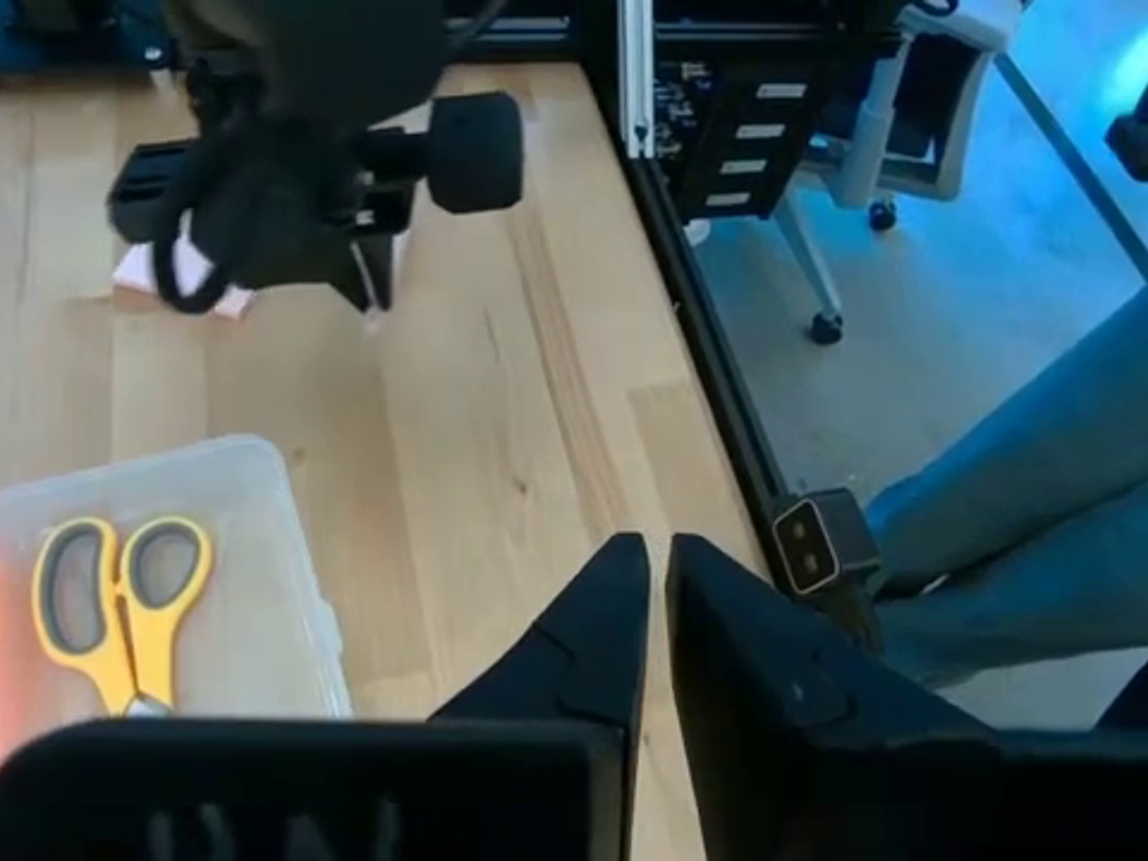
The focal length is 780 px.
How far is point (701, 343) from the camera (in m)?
0.495
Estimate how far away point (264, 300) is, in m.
0.455
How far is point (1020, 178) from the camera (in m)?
1.860
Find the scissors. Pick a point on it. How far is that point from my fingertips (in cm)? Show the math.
Where the fingertips would meet: at (658, 574), depth ≈ 11.0 cm
Scissors: at (125, 658), depth ≈ 34.2 cm
Ahead = object depth − fingertip depth = 34.2 − 11.0 = 23.2 cm
Right of the fingertips ≈ -21.5 cm
Down from the fingertips ≈ 7.9 cm
Straight-line distance = √(ahead² + right² + down²) = √(23.2² + (-21.5)² + 7.9²) = 32.6 cm
